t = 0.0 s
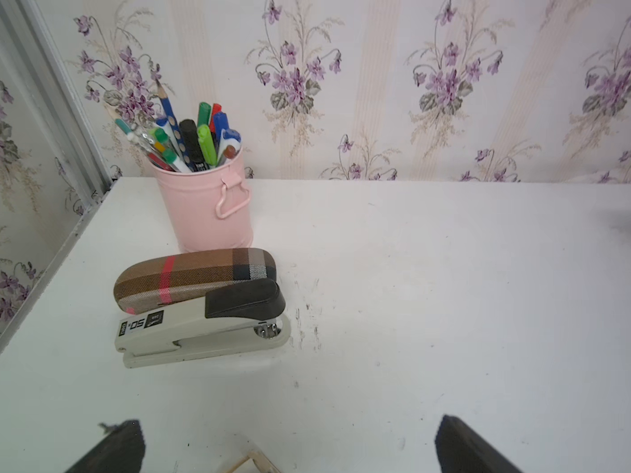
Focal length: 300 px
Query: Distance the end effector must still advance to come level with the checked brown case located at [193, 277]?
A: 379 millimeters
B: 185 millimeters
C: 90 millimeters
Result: B
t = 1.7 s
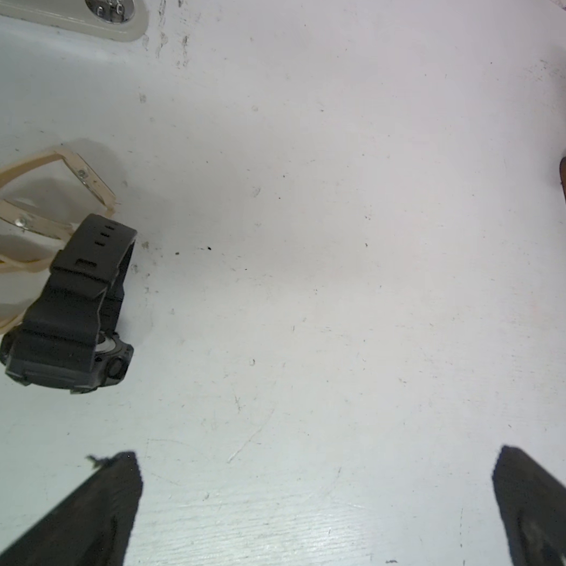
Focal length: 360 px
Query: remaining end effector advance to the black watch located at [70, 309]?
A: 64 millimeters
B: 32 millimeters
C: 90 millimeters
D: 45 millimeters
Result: A
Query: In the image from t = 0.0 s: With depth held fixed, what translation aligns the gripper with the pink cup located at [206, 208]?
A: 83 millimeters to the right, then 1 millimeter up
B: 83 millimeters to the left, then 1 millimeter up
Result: B
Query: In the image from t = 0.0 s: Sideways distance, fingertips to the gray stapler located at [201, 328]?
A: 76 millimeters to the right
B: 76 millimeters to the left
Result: B
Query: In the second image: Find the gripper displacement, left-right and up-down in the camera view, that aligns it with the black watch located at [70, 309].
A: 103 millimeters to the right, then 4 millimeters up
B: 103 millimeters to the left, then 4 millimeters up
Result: B
